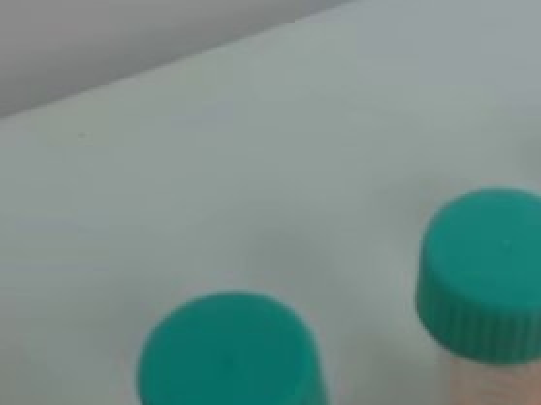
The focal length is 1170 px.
Seen from the camera, the surface at (214, 225) lies at a depth of 0.31 meters.
The estimated depth of the surface at (2, 173) from the camera is 0.33 meters.
The distance separating the surface at (51, 274) and the surface at (227, 388) is roughly 0.19 meters.
Weighing the surface at (348, 185) against the surface at (227, 388) for camera distance, the nearer is the surface at (227, 388).
Relative to the camera, the surface at (51, 274) sits at a depth of 0.31 meters.
The estimated depth of the surface at (109, 10) from the camera is 0.35 meters.
The estimated distance from the surface at (214, 225) to the surface at (109, 10) is 0.07 meters.
The estimated depth of the surface at (417, 95) from the camera is 0.34 meters.
